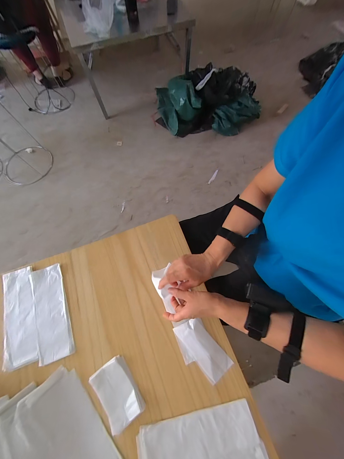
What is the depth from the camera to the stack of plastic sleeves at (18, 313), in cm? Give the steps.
Opposite edges: (20, 269), (20, 368)
Actual span parallel to the image plane ~ 28.1 cm
Span in the image = 368 - 269 = 99 px
Focal length ~ 170 px
Distance from the camera = focal length * actual span / span in the image = 170 * 28.1 / 99 = 48.3 cm
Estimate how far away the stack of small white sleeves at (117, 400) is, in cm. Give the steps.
Opposite edges: (104, 364), (131, 423)
Actual span parallel to the image plane ~ 15.7 cm
Span in the image = sqrt((131 - 104)**2 + (423 - 364)**2) = 65 px
Distance from the camera = focal length * actual span / span in the image = 170 * 15.7 / 65 = 41.1 cm
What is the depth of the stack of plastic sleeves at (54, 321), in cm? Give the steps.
Opposite edges: (47, 267), (57, 360)
Actual span parallel to the image plane ~ 26.9 cm
Span in the image = sqrt((57 - 47)**2 + (360 - 267)**2) = 94 px
Distance from the camera = focal length * actual span / span in the image = 170 * 26.9 / 94 = 48.6 cm
